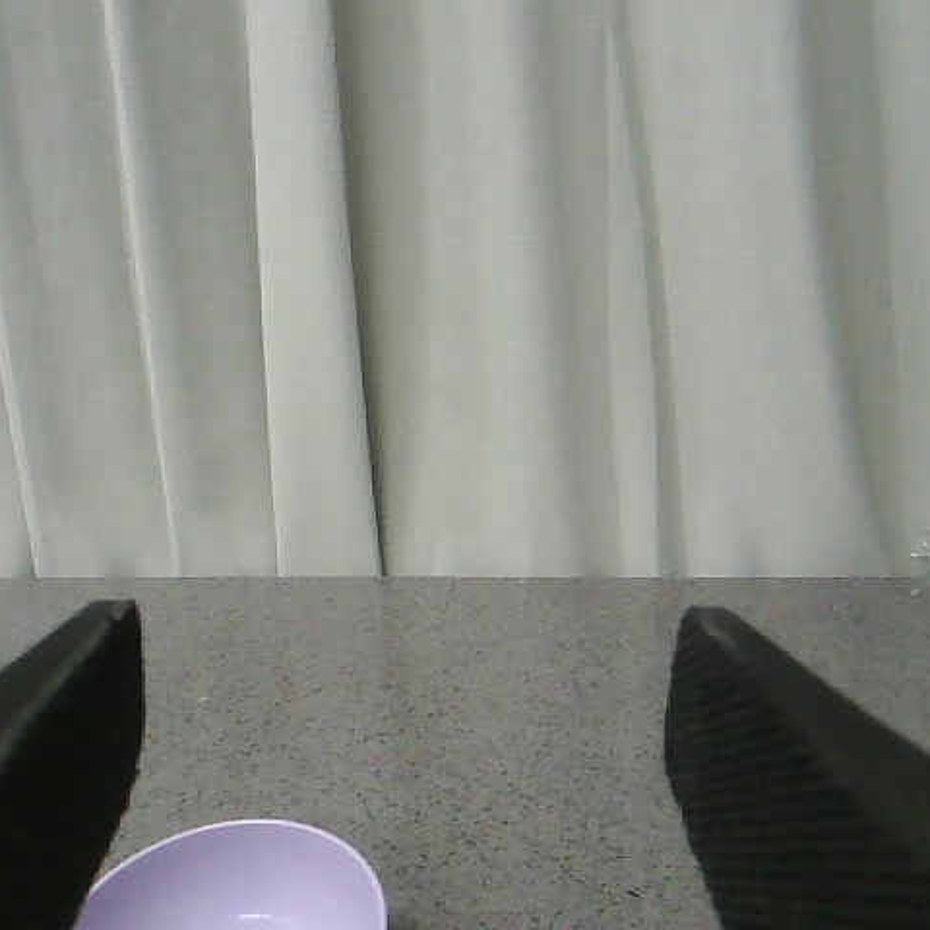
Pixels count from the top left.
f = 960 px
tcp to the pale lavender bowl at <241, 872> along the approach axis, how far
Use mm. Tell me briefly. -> 242 mm forward.
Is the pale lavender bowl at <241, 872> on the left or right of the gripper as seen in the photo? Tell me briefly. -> Should be left.
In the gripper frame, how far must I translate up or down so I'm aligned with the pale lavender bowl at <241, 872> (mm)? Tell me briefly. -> It's 275 mm down.
